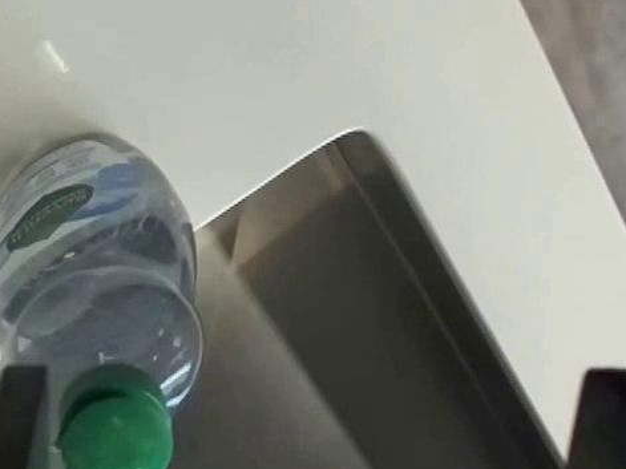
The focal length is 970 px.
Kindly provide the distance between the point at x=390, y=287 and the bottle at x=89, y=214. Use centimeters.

40.4 cm

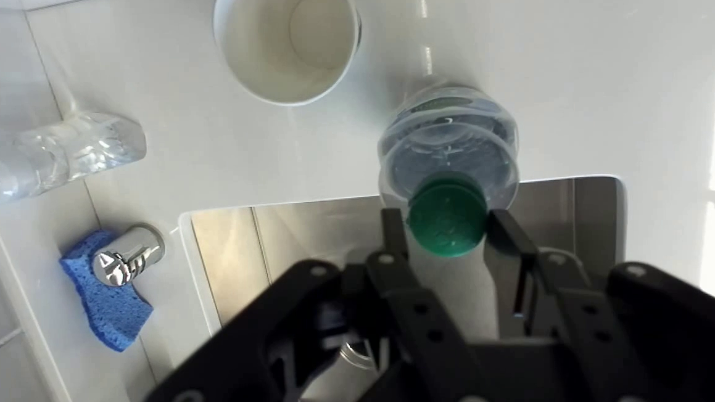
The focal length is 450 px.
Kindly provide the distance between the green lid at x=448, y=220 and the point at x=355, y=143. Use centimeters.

23.5 cm

